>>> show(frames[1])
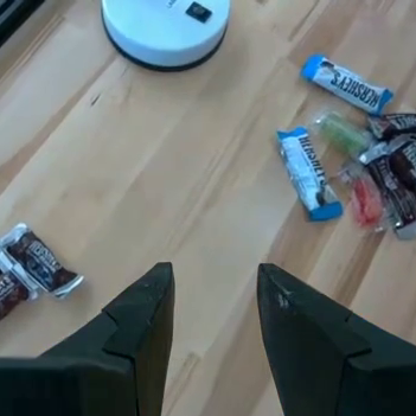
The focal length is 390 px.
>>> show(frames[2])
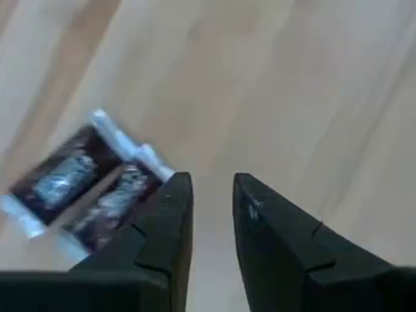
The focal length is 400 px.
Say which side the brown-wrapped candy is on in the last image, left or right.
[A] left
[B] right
[A] left
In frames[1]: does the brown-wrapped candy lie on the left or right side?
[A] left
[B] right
[A] left
